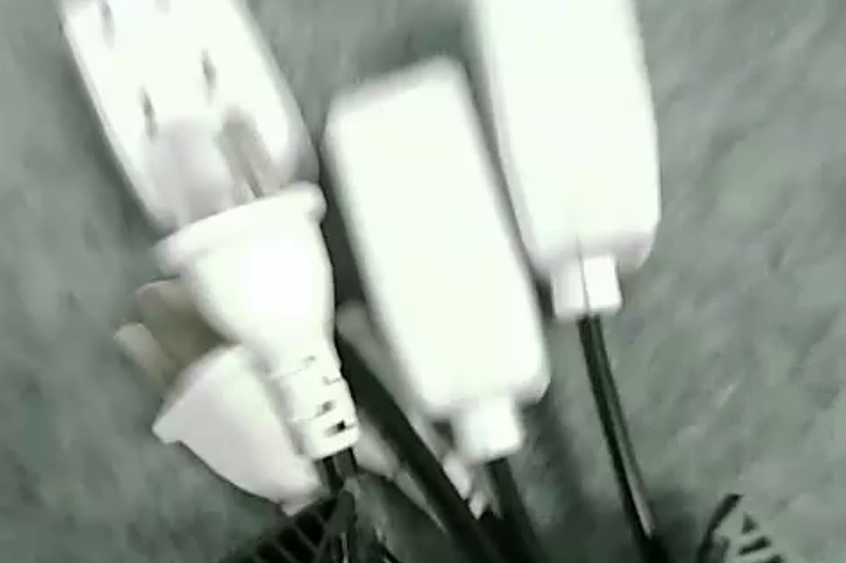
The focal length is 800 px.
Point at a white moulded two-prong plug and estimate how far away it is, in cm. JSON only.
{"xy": [260, 291], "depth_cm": 12.0}
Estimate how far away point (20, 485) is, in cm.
15.5
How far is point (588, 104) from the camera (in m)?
0.108
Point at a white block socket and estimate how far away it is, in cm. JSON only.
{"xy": [171, 77], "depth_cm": 13.3}
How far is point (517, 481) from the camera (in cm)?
13.2
